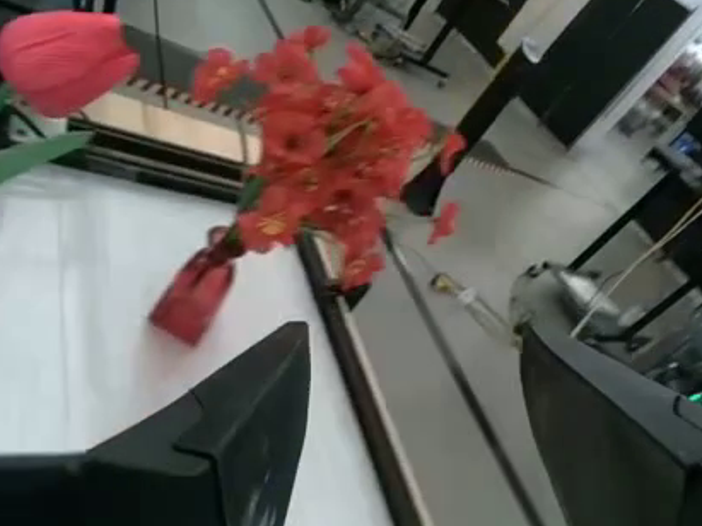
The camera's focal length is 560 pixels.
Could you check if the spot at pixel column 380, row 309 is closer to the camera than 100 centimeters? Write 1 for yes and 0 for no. 0
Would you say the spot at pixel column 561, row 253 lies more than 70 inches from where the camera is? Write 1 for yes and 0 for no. 1
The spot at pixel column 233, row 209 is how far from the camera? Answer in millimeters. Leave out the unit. 702
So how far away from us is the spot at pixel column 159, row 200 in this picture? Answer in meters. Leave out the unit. 0.638
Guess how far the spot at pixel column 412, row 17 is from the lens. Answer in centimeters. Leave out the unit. 472.3
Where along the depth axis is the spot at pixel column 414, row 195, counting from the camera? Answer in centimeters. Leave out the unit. 288.8
